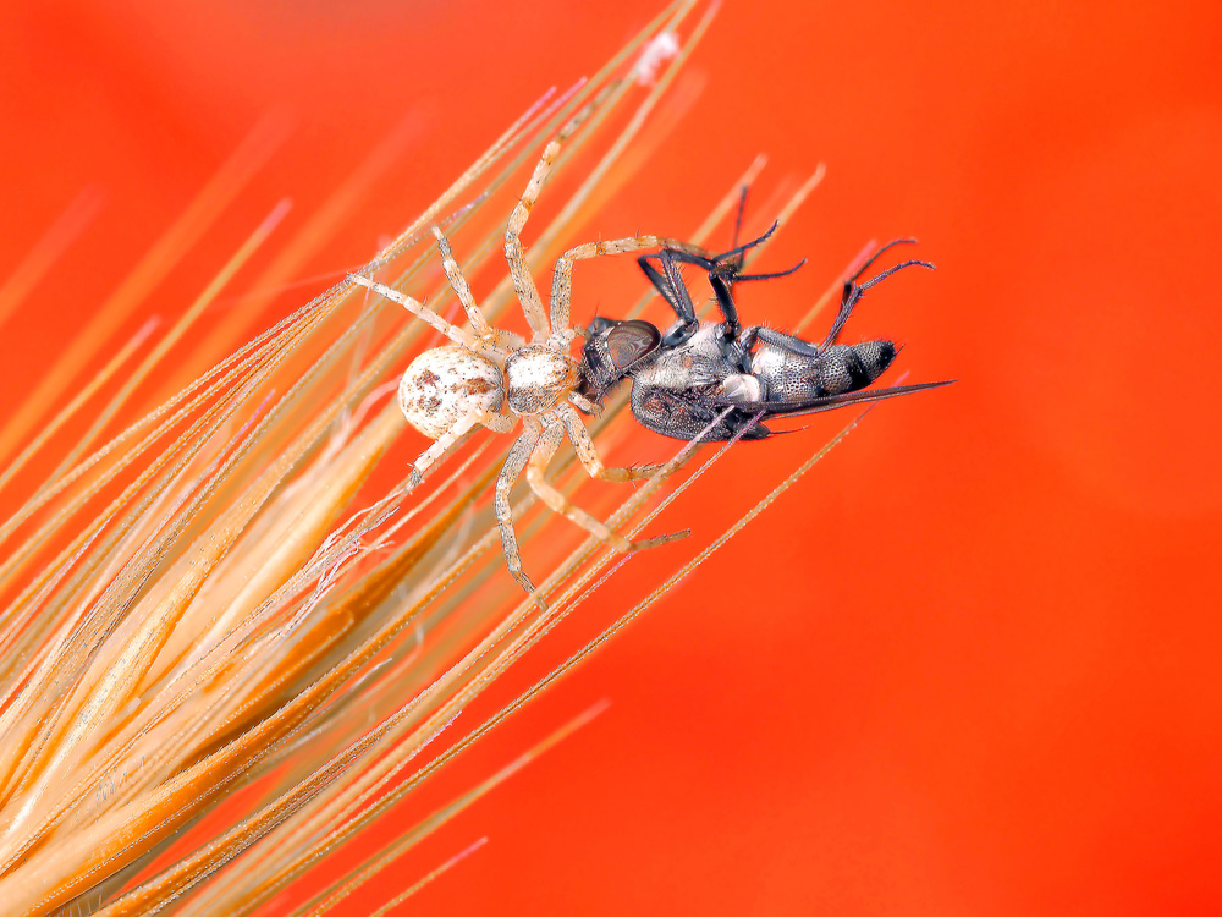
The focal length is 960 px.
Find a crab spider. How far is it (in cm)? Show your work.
Position in the image: (515, 374)
Edges: (540, 602), (562, 128)
Apparent span = √((562 - 540)² + (602 - 128)²) = 475 px
Physical span ≈ 1.2 cm
Distance from the camera = focal length · physical span / apparent span = 960 · 1.2 / 475 = 2.4 cm
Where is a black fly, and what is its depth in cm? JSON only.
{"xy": [735, 356], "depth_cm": 2.2}
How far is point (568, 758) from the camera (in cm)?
2.6
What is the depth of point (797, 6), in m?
0.027
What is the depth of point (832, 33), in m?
0.027
